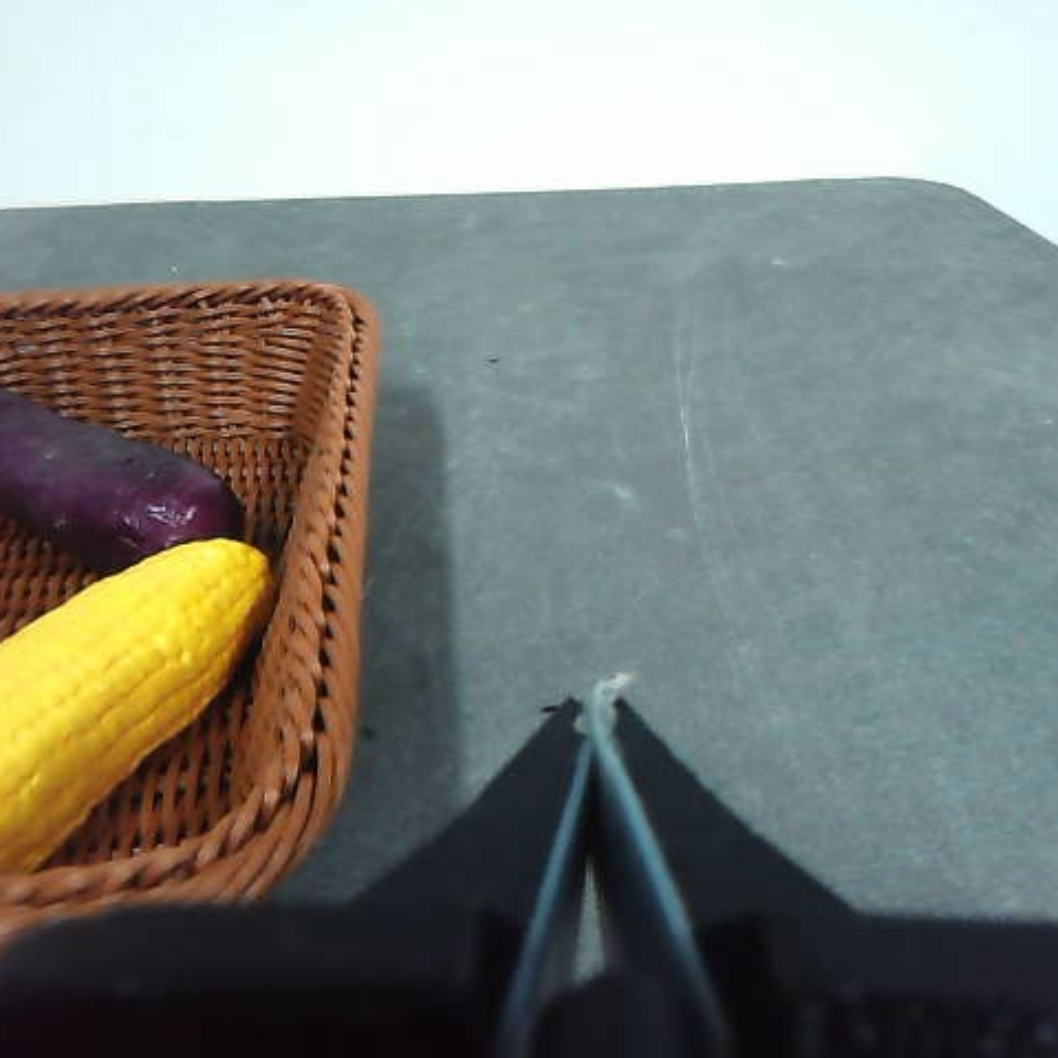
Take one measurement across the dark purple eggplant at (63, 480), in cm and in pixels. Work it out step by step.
True size ≈ 3.9 cm
Endpoints: (42, 535), (87, 422)
Size in the image = √((87 - 42)² + (535 - 422)²) = 122 px
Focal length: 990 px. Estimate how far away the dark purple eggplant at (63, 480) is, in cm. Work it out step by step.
Distance = focal length · true size / size in the image = 990 · 3.9 / 122 = 31.6 cm
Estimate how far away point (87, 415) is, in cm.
38.5
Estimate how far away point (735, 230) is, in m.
0.654
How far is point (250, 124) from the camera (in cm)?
65.9
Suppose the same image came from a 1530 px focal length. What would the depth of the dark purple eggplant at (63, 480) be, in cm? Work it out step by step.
Distance = focal length · true size / size in the image = 1530 · 3.9 / 122 = 48.9 cm
